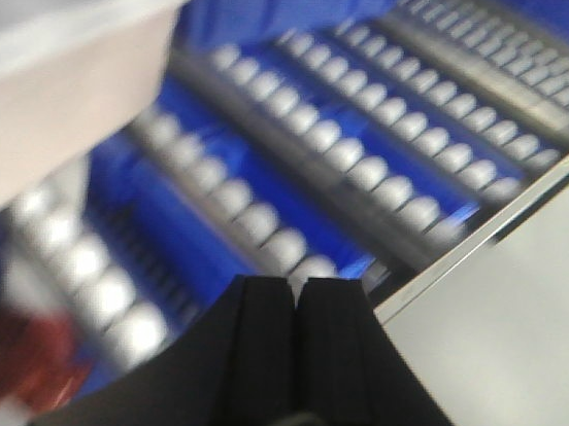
For the point at (x=196, y=393) versus the point at (x=192, y=326), closer to the camera is the point at (x=196, y=393).
The point at (x=190, y=42) lies at roughly 23.0 inches from the camera.
Measured from the camera, the point at (x=550, y=287) is 62.9 inches away.
The point at (x=207, y=392) sits 2.9 inches from the camera.
